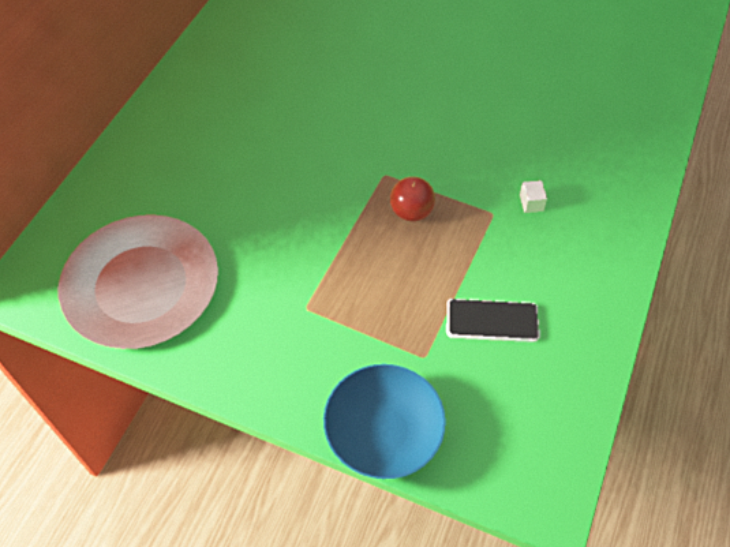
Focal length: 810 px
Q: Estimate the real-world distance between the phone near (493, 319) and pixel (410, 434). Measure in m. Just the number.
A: 0.24
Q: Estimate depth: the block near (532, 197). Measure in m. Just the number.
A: 1.40
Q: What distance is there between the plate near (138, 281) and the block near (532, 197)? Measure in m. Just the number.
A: 0.69
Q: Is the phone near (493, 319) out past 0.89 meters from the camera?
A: yes
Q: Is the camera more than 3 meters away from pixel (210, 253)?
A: no
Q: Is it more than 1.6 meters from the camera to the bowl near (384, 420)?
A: no
